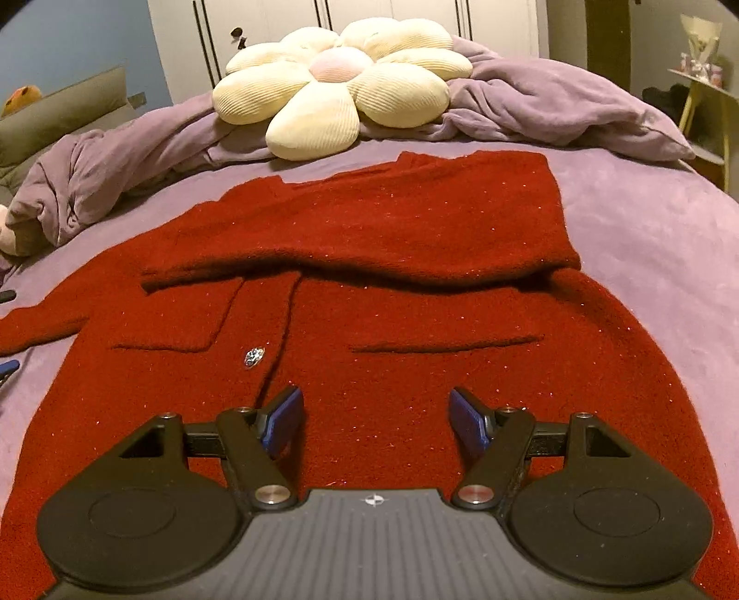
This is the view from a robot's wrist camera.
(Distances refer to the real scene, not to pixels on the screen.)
Estimate the distance that separates the spot at (378, 140) and the spot at (297, 334). 452 mm
How far away does the spot at (170, 307) sit from the point where this was shot? 243 mm
Where in the image do you see a silver button, and how far from the camera (in millimetres)? (253, 356), 189 mm
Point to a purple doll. I can't find the purple doll in this picture.
What's the length of the vector from the red knit cardigan at pixel (392, 322) to the spot at (323, 329)? 41 mm
Check whether the camera can see a crumpled purple blanket. yep
